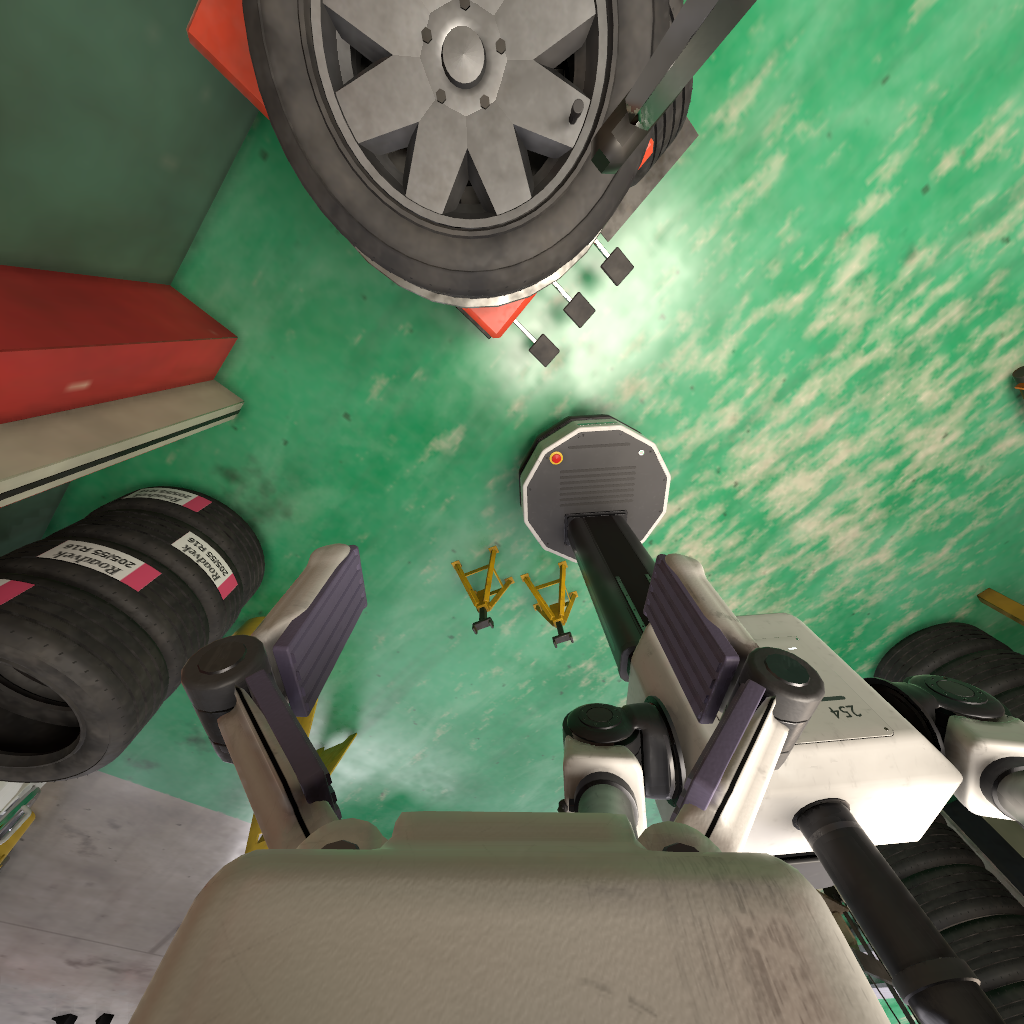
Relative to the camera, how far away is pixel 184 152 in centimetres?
104.6

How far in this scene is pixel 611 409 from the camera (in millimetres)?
1592

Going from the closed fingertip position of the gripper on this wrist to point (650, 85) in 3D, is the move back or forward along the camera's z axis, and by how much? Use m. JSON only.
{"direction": "forward", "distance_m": 0.172}

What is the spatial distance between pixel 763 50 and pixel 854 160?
45.0 cm

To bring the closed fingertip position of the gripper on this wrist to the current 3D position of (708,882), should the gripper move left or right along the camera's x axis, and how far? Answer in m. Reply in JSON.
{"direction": "right", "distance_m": 0.023}

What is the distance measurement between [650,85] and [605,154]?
0.06 meters

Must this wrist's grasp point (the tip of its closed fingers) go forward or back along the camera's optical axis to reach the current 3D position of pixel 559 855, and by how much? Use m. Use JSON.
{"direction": "back", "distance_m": 0.088}

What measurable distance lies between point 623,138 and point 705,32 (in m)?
0.12

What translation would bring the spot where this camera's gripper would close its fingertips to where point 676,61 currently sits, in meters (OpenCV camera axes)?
(0.114, -0.330, 0.136)

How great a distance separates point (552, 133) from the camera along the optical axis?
575 millimetres

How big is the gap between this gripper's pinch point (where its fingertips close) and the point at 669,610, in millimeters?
52

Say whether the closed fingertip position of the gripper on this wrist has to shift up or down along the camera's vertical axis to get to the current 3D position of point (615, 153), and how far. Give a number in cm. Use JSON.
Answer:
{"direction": "up", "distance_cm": 35.2}

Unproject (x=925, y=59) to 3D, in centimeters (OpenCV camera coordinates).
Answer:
(124.7, -136.4, 119.4)

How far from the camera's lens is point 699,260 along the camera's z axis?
1386mm

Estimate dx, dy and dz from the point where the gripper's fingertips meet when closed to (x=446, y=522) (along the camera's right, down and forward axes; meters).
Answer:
(-0.291, 0.024, 1.630)

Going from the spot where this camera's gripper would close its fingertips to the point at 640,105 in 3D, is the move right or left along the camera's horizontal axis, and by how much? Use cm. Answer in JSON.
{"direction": "right", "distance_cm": 10.8}

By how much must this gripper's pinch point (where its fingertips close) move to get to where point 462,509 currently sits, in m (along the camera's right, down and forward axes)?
(-0.216, -0.033, 1.608)

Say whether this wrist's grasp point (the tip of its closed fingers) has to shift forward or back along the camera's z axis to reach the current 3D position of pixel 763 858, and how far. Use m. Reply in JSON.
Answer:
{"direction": "back", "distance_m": 0.087}

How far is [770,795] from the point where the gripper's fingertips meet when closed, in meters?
0.54

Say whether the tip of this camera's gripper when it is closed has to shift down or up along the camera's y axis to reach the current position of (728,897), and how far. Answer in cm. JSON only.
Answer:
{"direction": "down", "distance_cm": 1.9}
